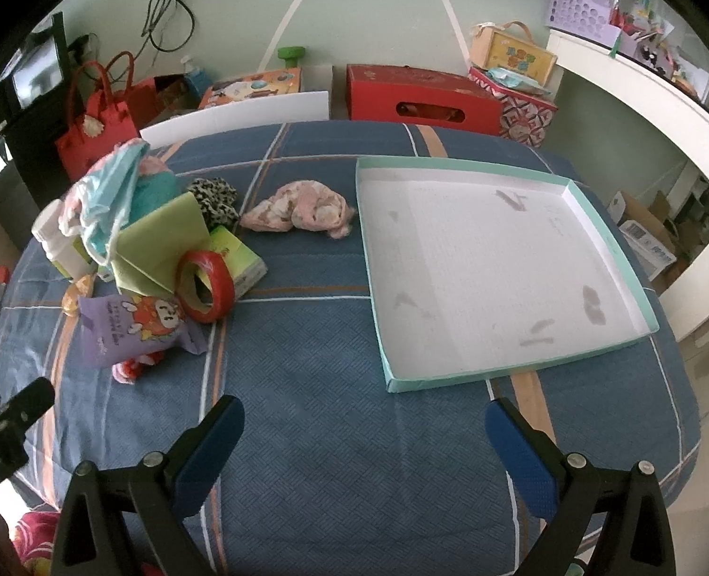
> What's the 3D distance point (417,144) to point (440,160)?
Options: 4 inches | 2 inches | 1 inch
4 inches
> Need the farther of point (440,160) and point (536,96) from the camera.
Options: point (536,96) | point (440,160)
point (536,96)
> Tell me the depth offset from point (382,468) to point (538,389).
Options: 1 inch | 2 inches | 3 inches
1 inch
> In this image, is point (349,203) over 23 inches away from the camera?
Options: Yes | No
No
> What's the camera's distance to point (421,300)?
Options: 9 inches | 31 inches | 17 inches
9 inches
